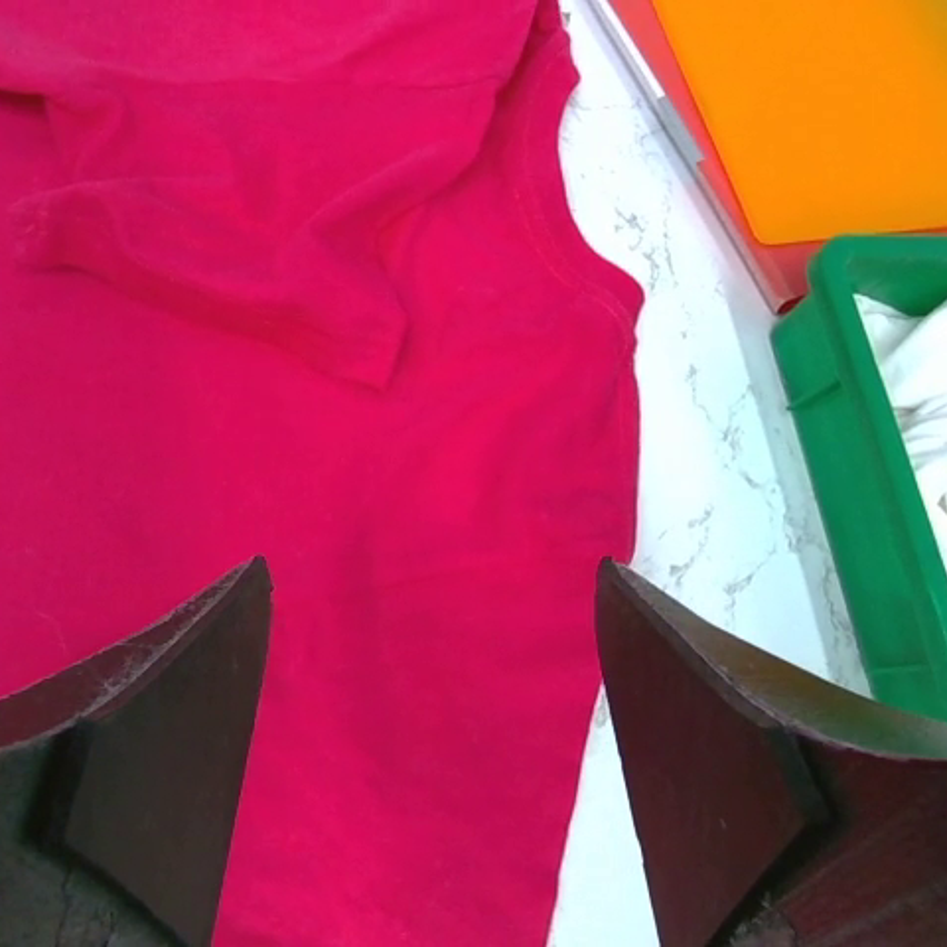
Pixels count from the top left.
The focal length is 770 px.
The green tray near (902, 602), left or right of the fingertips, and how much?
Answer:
right: 19.2 cm
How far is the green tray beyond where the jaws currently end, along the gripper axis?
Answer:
8.1 cm
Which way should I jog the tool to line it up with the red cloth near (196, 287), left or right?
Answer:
left
